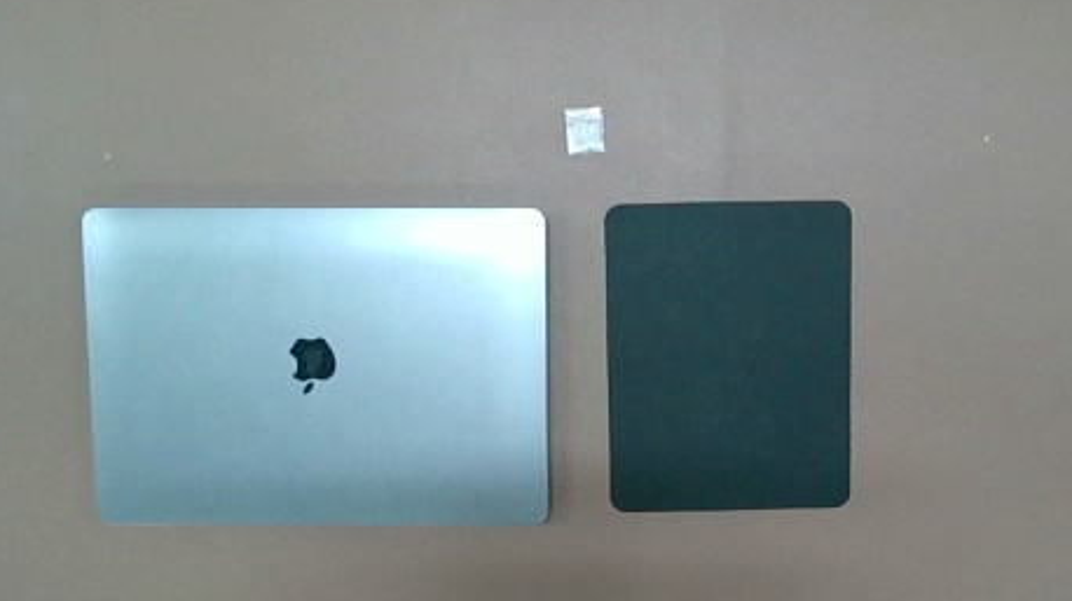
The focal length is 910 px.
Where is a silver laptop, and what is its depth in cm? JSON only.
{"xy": [300, 363], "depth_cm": 59.5}
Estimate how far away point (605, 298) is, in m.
0.604
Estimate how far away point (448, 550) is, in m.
0.619
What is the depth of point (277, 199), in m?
0.596
